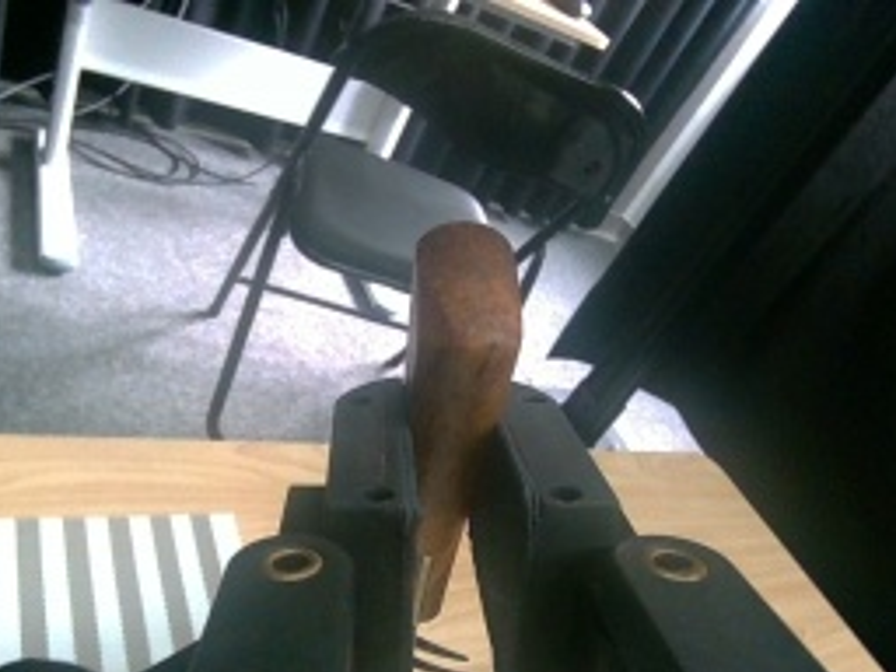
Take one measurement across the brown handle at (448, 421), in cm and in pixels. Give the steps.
True size ≈ 1.1 cm
Edge pixels: (411, 421), (498, 421)
Apparent size = 498 - 411 = 87 px
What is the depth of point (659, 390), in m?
1.76
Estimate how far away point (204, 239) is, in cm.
175.7
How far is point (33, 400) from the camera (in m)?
1.23
